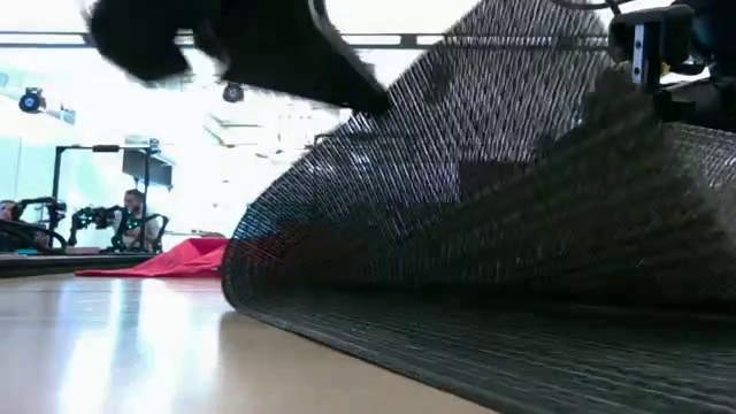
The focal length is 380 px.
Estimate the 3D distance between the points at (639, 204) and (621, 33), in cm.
15.2
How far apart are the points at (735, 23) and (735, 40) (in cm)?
1.4
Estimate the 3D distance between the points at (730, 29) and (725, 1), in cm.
2.3
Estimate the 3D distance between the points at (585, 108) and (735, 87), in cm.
11.3
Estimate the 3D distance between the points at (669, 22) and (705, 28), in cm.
10.2
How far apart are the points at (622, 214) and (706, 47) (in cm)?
15.7
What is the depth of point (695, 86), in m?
0.307
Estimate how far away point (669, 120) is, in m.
0.309
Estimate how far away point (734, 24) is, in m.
0.305
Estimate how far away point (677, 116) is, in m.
0.297
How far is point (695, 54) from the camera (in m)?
0.335
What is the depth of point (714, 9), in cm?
31.2
